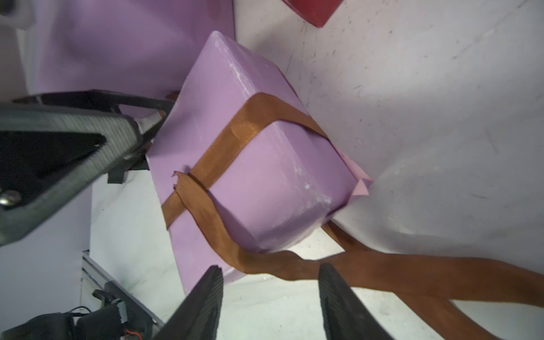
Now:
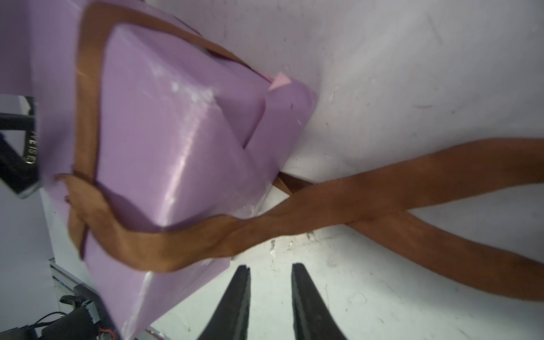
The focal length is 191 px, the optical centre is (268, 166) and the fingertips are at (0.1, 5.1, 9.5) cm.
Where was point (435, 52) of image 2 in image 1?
[492, 156]
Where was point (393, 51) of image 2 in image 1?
[455, 149]
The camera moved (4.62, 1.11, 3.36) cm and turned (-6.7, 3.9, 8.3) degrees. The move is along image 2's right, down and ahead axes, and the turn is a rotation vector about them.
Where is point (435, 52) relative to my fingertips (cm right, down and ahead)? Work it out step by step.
In image 1: (492, 156)
Lens distortion: small, but non-square pixels can throw off triangulation
Estimated depth ~ 8.4 cm
Right of the camera ~ 7.4 cm
Down from the camera ~ -4.7 cm
From the fingertips = (right, down, depth) - fingertips = (7.4, -4.7, 8.4) - (0.1, 5.1, 9.5) = (7.3, -9.8, -1.1) cm
Is that point where the fingertips would close? no
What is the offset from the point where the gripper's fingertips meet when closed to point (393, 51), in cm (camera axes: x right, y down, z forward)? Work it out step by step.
In image 1: (455, 149)
Lens distortion: small, but non-square pixels can throw off triangulation
Estimated depth ~ 9.2 cm
Right of the camera ~ 6.0 cm
Down from the camera ~ -5.2 cm
From the fingertips = (right, down, depth) - fingertips = (6.0, -5.2, 9.2) - (0.1, 5.1, 9.5) = (5.9, -10.3, -0.3) cm
Is that point where the fingertips would close? no
